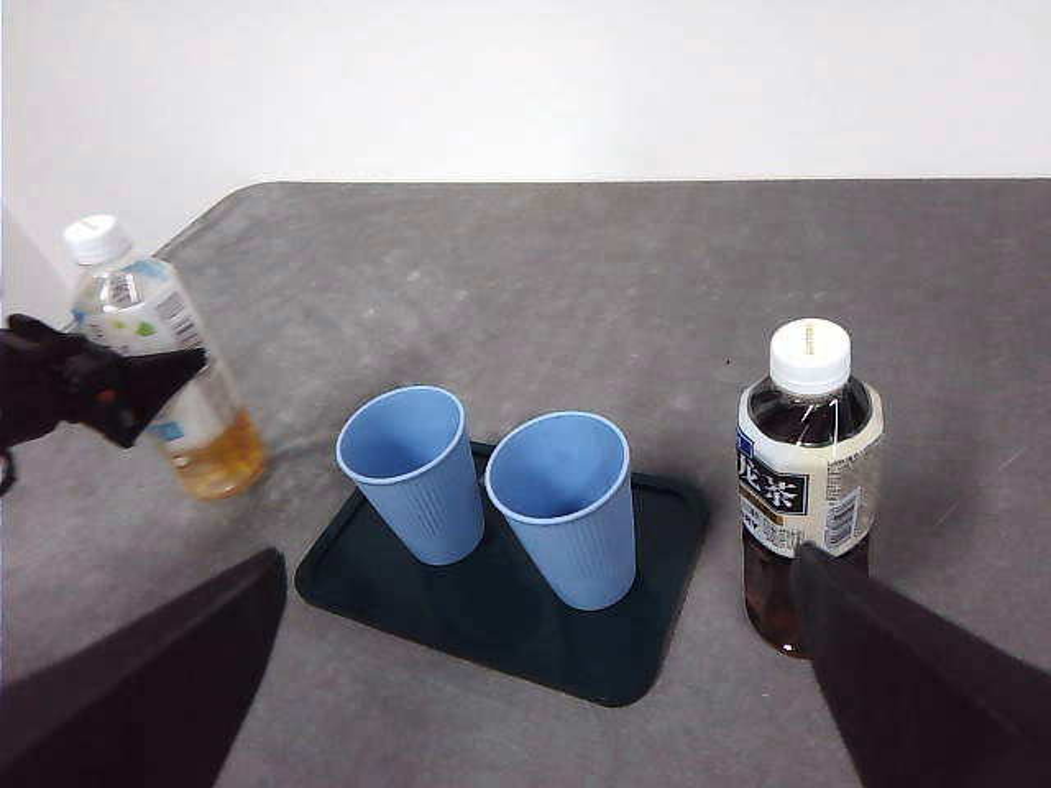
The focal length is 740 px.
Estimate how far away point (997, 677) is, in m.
0.080
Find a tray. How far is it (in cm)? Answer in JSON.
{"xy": [486, 608], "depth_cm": 47.9}
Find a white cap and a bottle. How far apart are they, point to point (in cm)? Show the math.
White cap: at (812, 345), depth ≈ 29.9 cm
Bottle: at (808, 419), depth ≈ 30.6 cm
Gap across the image ≈ 3.0 cm
Depth gap = 30.6 - 29.9 = 0.7 cm
Straight-line distance = √(gap across the image² + depth gap²) = √(3.0² + 0.7²) = 3.1 cm
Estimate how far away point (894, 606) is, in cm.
9.8
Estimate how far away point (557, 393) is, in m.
0.618
